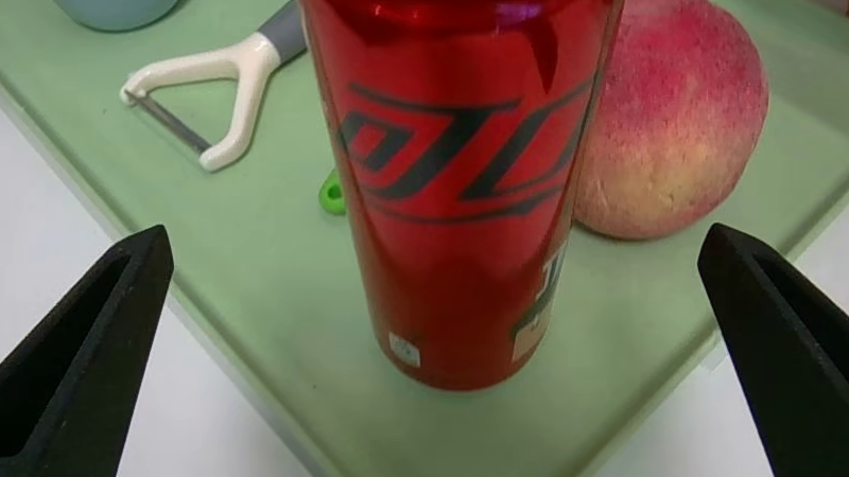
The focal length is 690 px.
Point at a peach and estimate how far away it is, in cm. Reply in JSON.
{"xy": [677, 112], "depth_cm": 19.6}
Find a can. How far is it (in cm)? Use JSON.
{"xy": [462, 136], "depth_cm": 11.6}
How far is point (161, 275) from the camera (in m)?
0.12
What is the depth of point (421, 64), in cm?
10.3
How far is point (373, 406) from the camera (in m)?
0.22
